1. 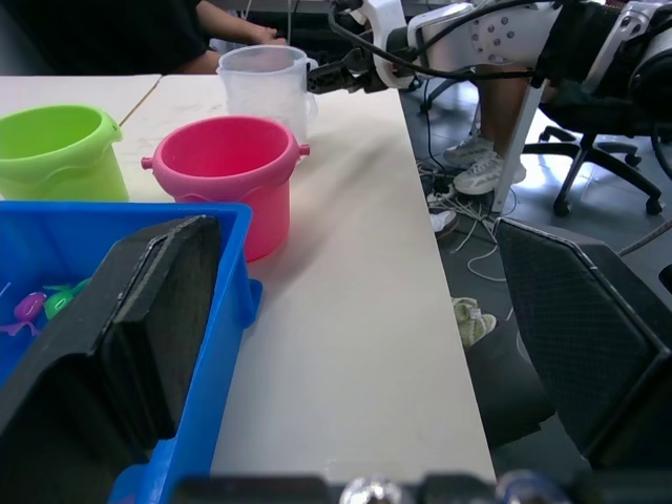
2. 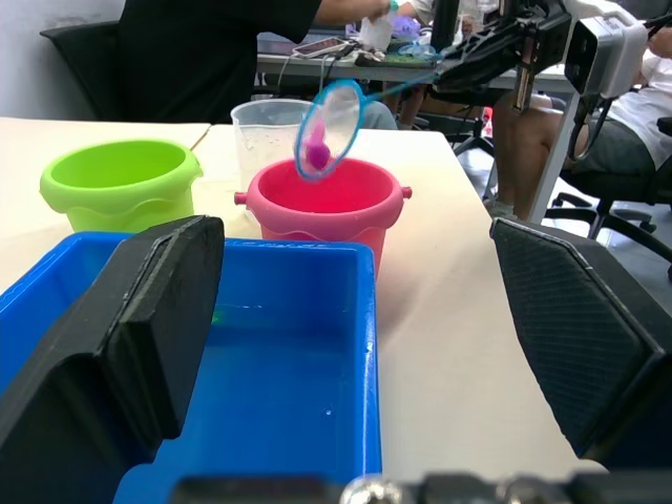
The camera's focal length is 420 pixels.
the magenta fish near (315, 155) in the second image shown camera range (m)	0.320
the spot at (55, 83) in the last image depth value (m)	0.848
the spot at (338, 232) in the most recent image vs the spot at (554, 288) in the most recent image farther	spot at (338, 232) in the most recent image
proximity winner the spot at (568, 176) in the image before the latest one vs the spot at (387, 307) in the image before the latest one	spot at (387, 307) in the image before the latest one
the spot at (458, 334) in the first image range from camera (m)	0.308
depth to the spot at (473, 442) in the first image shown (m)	0.247
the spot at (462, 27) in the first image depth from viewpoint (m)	0.357
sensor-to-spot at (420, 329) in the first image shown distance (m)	0.309
